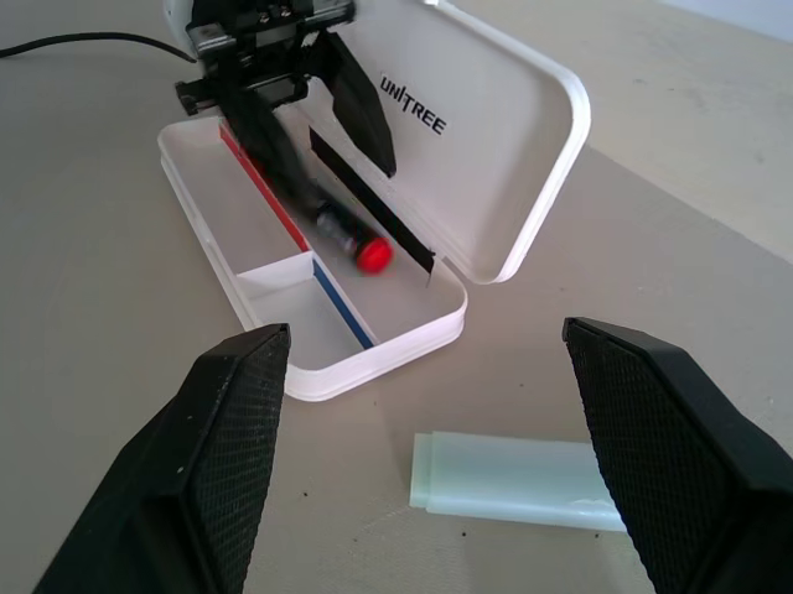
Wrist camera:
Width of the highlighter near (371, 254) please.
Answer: 1.5 cm.
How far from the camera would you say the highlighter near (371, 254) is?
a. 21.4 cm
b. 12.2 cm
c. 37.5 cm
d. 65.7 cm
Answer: a
